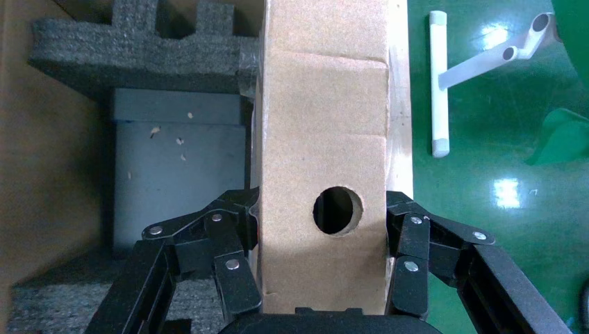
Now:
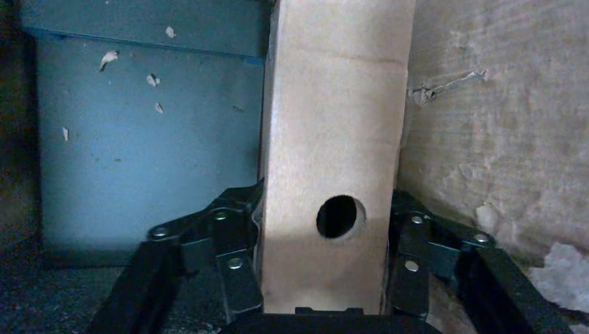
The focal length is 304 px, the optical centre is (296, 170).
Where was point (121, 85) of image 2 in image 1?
[162, 146]
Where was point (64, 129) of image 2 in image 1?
[129, 172]
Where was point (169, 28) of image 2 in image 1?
[189, 113]
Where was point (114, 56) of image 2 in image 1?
[158, 129]
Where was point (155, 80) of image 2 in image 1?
[181, 141]
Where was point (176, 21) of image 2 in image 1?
[193, 109]
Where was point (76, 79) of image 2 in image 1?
[136, 144]
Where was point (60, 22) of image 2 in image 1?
[131, 114]
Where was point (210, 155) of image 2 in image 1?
[214, 184]
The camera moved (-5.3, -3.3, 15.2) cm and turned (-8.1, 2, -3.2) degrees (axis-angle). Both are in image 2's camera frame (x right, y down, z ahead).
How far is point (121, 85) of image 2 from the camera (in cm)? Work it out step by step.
Match in image 1: (162, 146)
Lens distortion: small
Without the rotation = (162, 146) rotated by (8.1, -2, 3.2) degrees = (149, 93)
Parallax in x = 149 - 121 = 28 px
Pixels from centre = 149 - 296 = -147 px
Depth = (focal length * move right - pixels from centre * move ahead) / parallax = (304 * (-5.3) - (-147) * 15.2) / 28 = (-1611.2 - (-2234.4)) / 28 = 623.2 / 28 = 22.3 cm
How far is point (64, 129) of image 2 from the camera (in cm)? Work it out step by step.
Match in image 1: (129, 172)
Lens distortion: small
Without the rotation = (129, 172) rotated by (8.1, -2, 3.2) degrees = (114, 118)
Parallax in x = 114 - 64 = 50 px
Pixels from centre = 114 - 296 = -182 px
Depth = (focal length * move right - pixels from centre * move ahead) / parallax = (304 * (-5.3) - (-182) * 15.2) / 50 = (-1611.2 - (-2766.4)) / 50 = 1155.2 / 50 = 23.1 cm
